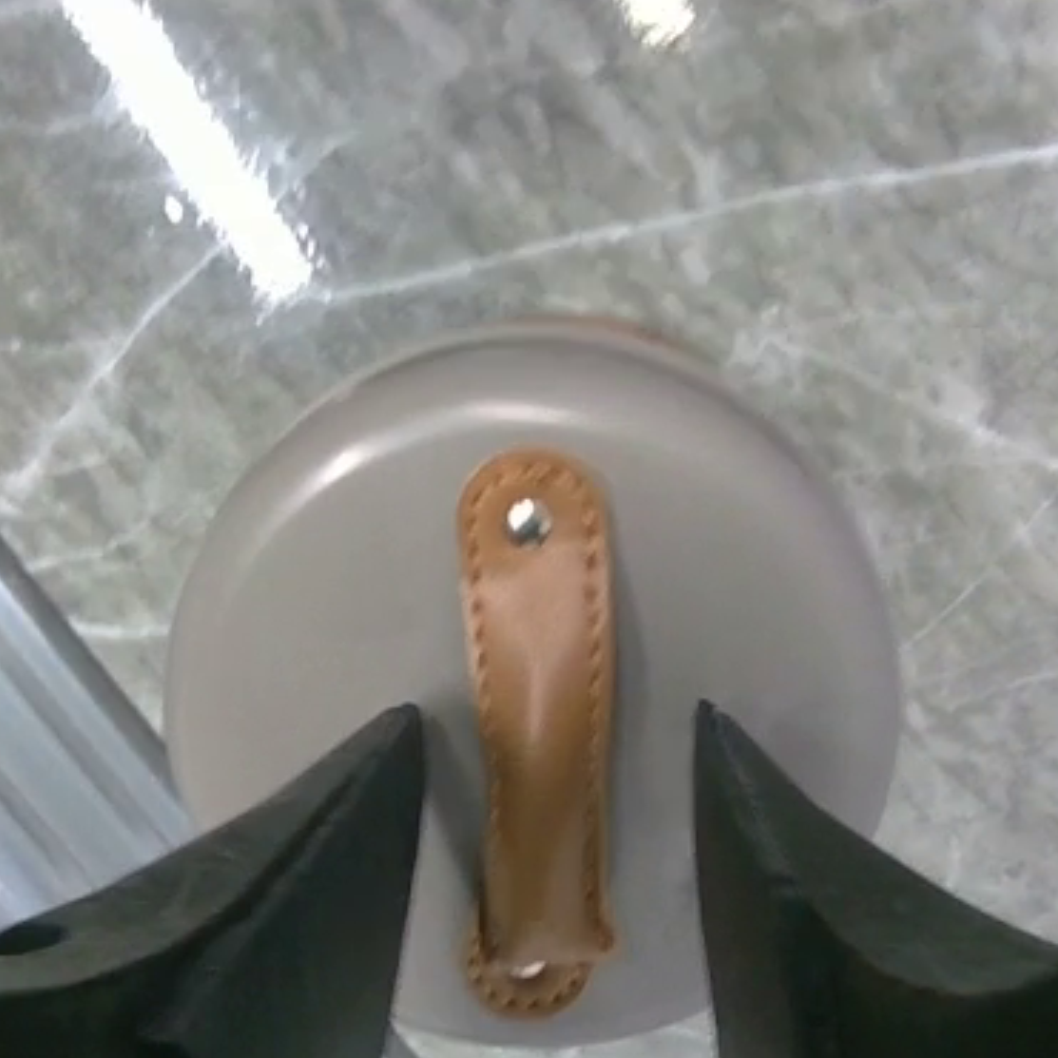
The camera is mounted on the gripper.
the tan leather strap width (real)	1.7 cm
